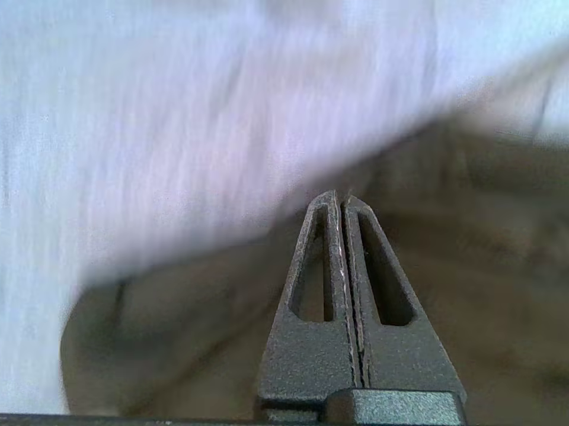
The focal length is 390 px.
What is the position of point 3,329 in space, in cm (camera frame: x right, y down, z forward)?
(-12.8, 5.4, 18.3)

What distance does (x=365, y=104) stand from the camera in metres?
0.17

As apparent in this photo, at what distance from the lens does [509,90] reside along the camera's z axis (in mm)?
155

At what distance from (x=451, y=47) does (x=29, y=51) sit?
0.18m

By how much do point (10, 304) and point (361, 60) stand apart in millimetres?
192

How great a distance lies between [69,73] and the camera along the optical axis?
176 mm

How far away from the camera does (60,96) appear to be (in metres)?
0.18

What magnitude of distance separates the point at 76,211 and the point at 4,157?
4.0cm

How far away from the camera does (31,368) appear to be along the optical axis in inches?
7.18

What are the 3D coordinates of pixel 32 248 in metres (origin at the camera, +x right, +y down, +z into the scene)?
(-0.114, 0.016, 0.181)

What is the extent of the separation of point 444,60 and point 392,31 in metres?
0.02

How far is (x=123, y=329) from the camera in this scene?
17.3cm

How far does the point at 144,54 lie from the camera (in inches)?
6.82

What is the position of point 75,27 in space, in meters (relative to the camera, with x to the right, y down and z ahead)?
(-0.092, -0.082, 0.176)

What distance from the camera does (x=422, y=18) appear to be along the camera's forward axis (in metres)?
0.16

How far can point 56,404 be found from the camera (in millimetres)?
182

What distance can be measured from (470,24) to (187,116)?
12.4 cm

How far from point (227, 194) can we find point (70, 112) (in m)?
0.08
